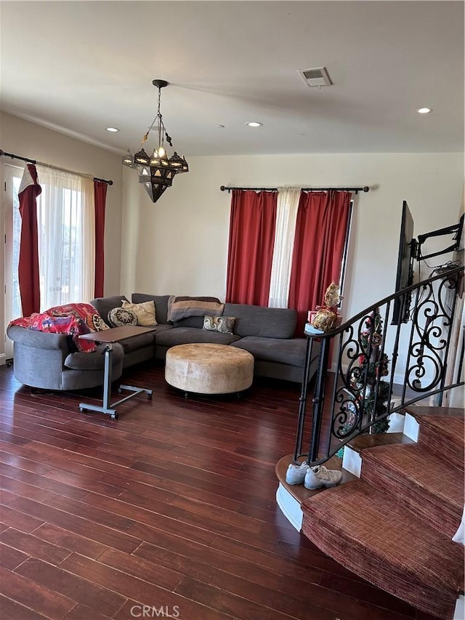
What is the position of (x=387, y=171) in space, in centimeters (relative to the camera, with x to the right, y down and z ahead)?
(202, -181, 541)

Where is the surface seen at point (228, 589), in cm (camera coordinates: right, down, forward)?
(-2, 131, 195)

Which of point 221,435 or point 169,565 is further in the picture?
point 221,435

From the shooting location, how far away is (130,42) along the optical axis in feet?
9.29

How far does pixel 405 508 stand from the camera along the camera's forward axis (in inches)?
89.1

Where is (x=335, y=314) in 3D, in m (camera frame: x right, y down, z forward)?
(1.06, 0.05, 4.29)

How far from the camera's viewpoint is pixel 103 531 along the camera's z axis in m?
2.29

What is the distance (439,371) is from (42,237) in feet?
15.5

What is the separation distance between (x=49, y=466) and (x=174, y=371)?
1.75 meters

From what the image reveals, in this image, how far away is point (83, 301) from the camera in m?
6.02

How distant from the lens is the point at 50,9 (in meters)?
2.51

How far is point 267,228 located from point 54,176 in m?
2.90

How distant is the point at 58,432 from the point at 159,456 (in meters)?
0.93

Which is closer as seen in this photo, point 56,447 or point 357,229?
point 56,447

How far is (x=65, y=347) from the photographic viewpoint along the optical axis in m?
4.09

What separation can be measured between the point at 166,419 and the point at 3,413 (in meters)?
1.44

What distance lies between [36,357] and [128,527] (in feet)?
7.82

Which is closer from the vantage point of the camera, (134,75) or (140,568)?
(140,568)

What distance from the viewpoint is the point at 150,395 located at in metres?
4.39

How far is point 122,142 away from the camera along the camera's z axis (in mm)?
5789

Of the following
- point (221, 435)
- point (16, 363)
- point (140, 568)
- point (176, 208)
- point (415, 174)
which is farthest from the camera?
point (176, 208)

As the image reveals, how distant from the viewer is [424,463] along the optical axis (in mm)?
2381

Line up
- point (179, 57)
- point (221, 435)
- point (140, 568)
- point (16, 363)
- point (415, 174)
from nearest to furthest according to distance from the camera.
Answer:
point (140, 568) < point (179, 57) < point (221, 435) < point (16, 363) < point (415, 174)
